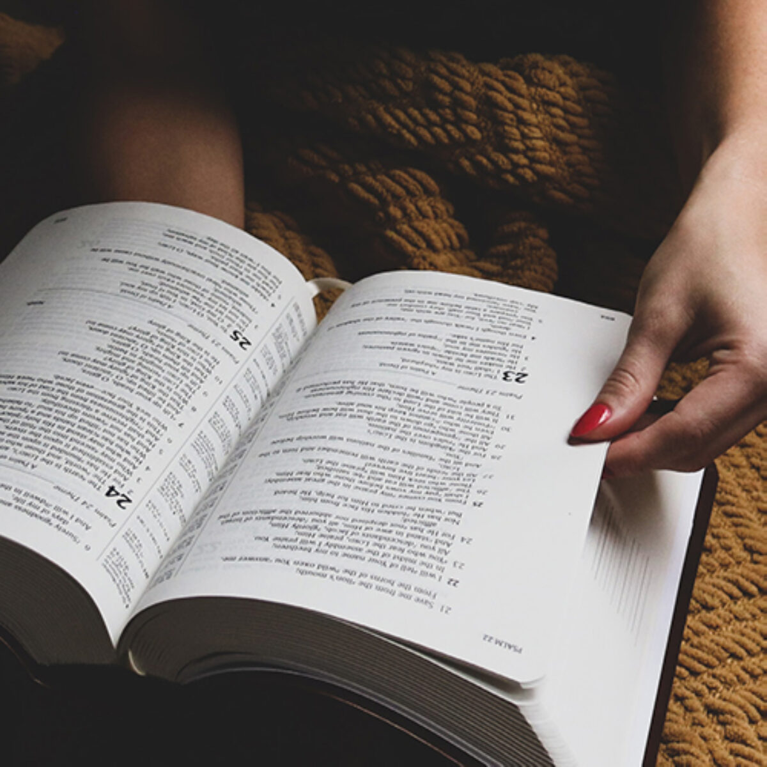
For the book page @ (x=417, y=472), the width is 6.2 inches.
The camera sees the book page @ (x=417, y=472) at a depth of 22.1 inches.
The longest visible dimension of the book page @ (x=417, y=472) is 8.7 inches.
